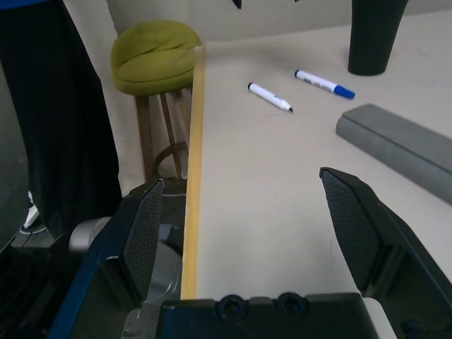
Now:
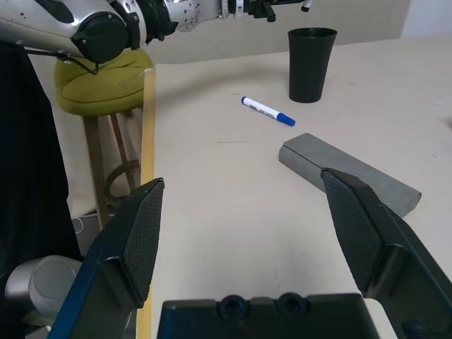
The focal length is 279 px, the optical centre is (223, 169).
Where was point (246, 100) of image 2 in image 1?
[299, 73]
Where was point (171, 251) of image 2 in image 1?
[219, 216]
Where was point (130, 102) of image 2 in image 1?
[180, 81]
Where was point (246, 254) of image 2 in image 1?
[299, 224]
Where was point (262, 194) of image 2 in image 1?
[316, 166]
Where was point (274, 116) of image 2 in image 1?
[331, 89]
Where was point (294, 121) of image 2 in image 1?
[353, 94]
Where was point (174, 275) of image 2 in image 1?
[222, 239]
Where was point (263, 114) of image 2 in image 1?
[318, 88]
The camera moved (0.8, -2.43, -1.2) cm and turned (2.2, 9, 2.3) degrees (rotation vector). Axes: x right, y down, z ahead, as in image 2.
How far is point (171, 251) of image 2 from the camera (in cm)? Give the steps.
Match in image 1: (219, 216)
Lens distortion: small
Without the rotation = (219, 216) rotated by (-2.2, -9, -2.3) degrees = (177, 229)
Disparity in y = 229 - 251 = -22 px
Pixels from centre = 229 - 169 = 60 px
Depth = (focal length * move down - pixels from centre * move ahead) / disparity = (279 * (-2.43) - 60 * (-1.2)) / (-22) = (-677.97 - (-72)) / (-22) = -605.97 / (-22) = 27.5 cm
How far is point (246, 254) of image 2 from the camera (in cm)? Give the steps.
Match in image 1: (299, 224)
Lens distortion: small
Without the rotation = (299, 224) rotated by (-2.2, -9, -2.3) degrees = (256, 231)
Disparity in y = 231 - 254 = -23 px
Pixels from centre = 231 - 169 = 62 px
Depth = (focal length * move down - pixels from centre * move ahead) / disparity = (279 * (-2.43) - 62 * (-1.2)) / (-23) = (-677.97 - (-74.4)) / (-23) = -603.57 / (-23) = 26.2 cm
